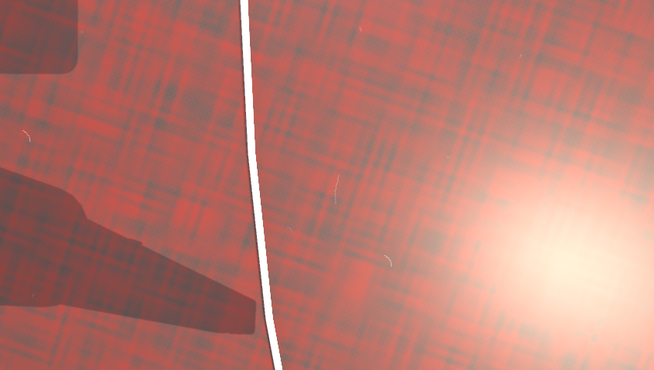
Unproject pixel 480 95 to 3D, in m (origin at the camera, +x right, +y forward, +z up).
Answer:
(0.062, 0.178, 0.036)

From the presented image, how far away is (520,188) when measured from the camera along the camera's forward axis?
0.585 feet

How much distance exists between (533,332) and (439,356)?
1.54 inches

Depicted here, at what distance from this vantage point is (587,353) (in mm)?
180

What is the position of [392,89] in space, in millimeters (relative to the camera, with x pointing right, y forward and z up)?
(27, 178, 39)

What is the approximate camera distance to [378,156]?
7.06 inches

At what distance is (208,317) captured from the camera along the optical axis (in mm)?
184

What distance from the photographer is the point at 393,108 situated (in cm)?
17.9

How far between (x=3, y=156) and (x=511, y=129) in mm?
209

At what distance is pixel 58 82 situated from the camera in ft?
0.596

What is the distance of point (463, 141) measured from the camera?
178 mm

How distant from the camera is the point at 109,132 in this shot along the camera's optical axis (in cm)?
18.2

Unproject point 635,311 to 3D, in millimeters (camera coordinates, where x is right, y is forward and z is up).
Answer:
(125, 179, -52)

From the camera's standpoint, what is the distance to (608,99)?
17.6 centimetres

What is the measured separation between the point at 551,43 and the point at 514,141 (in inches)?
1.64

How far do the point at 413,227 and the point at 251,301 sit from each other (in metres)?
0.074

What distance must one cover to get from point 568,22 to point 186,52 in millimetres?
154

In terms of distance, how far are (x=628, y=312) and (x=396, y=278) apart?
95 mm
